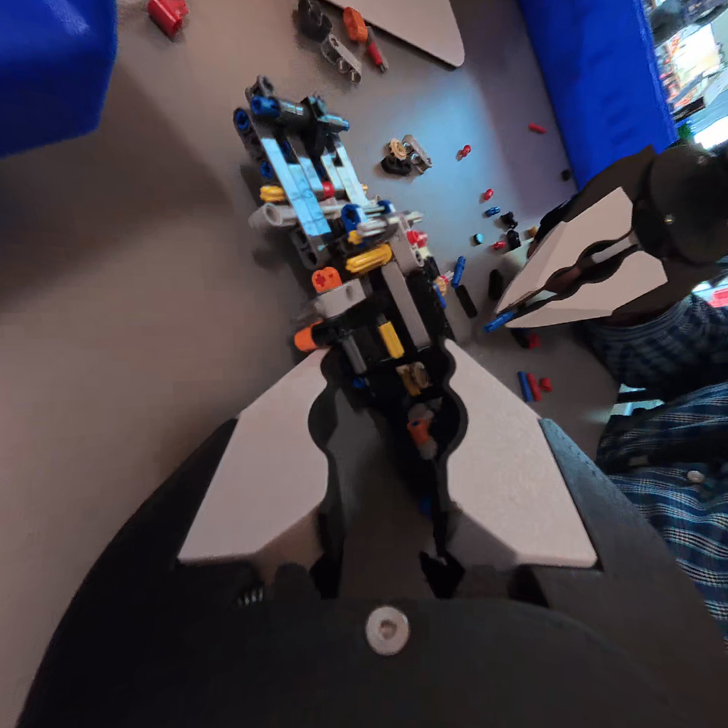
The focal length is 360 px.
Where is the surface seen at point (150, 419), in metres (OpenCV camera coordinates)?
(-0.063, 0.017, 0.112)

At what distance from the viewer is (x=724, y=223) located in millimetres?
203

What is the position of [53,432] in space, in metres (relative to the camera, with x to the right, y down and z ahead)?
(-0.079, 0.018, 0.098)

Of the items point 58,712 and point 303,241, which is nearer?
point 58,712

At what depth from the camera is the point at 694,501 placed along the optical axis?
0.263 metres

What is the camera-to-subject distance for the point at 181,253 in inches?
5.07

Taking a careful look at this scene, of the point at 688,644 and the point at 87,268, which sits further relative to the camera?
the point at 87,268

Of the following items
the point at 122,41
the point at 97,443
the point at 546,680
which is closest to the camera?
the point at 546,680

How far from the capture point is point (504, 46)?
391 millimetres

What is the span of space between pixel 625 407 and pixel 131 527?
1.737ft

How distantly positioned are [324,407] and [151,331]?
61 mm

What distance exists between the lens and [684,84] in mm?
3474

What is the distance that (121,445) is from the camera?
0.348 feet

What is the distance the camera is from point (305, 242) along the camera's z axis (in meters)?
0.138

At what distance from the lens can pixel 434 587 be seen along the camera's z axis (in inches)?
6.66

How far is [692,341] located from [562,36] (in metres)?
0.391

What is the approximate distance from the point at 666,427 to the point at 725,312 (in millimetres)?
156

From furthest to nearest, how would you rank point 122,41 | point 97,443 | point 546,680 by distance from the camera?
point 122,41
point 97,443
point 546,680

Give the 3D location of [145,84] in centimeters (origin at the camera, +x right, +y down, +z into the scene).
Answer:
(-7.3, -9.4, 13.3)

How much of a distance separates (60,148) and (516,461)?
151mm

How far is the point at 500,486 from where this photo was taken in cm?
7.1

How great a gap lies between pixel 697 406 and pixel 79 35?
0.459m

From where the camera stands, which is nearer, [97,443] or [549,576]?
[549,576]
